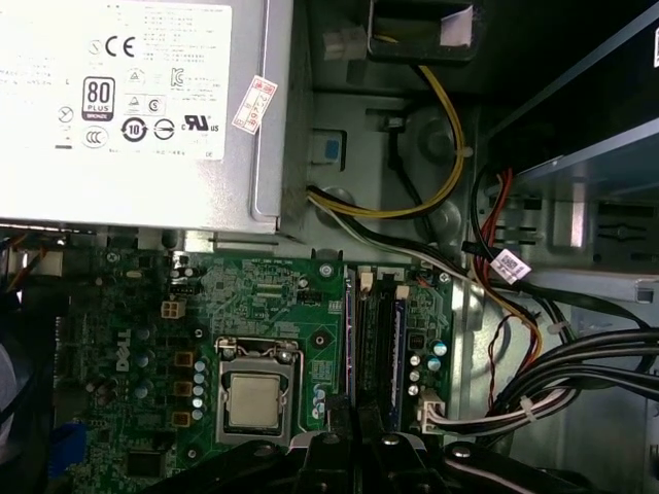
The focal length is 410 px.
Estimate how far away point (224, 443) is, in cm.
24.7
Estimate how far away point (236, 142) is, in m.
0.110
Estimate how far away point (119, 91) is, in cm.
11.0
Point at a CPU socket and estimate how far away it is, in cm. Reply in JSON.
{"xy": [257, 380], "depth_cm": 24.5}
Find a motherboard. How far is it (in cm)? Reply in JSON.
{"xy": [193, 355], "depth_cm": 24.8}
